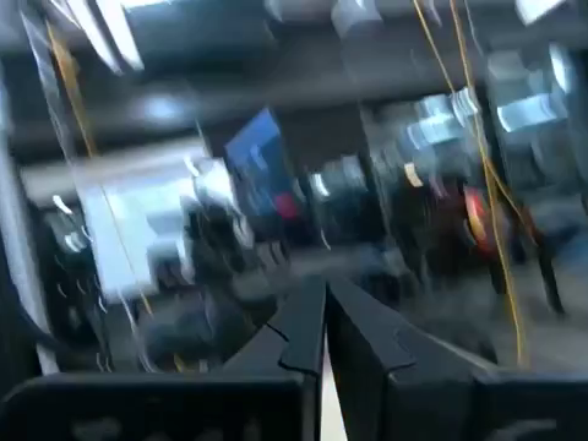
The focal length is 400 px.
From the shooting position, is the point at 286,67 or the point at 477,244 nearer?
the point at 477,244

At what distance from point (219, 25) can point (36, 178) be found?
2.018 m

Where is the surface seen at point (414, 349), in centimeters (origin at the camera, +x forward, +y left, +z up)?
(6.4, -2.0, -2.1)

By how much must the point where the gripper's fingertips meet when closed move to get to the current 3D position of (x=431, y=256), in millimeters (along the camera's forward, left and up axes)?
(2761, -982, -241)

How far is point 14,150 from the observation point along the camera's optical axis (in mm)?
3194

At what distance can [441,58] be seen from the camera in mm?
3779

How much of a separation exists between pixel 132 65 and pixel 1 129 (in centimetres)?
116.9

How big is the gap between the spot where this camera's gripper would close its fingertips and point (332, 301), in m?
0.019

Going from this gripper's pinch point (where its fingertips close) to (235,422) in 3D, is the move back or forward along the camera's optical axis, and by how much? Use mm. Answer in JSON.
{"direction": "back", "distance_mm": 74}

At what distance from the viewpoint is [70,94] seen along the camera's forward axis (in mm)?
3295

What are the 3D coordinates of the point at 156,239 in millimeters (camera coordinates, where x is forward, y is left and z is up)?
(3162, 1103, -151)

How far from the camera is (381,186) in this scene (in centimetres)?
369.7

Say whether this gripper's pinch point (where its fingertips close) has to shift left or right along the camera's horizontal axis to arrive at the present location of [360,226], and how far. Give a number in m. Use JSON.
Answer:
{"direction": "right", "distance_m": 0.605}

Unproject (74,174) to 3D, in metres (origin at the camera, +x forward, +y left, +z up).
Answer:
(3.232, 1.812, 0.379)

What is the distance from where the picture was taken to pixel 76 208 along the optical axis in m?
3.257

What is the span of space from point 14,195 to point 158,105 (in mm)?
1369

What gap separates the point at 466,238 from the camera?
276.6 cm

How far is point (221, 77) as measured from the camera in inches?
137.58

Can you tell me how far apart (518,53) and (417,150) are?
141.1 centimetres

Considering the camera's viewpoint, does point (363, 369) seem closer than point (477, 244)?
Yes

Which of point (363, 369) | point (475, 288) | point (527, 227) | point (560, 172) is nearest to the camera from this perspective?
point (363, 369)

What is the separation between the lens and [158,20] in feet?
11.011

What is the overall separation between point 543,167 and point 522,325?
172.4 centimetres

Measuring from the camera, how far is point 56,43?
128.48 inches

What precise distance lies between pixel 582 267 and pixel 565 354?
2169 mm

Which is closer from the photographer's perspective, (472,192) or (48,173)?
(472,192)

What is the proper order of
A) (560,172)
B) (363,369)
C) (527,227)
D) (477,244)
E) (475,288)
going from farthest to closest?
(560,172)
(475,288)
(527,227)
(477,244)
(363,369)
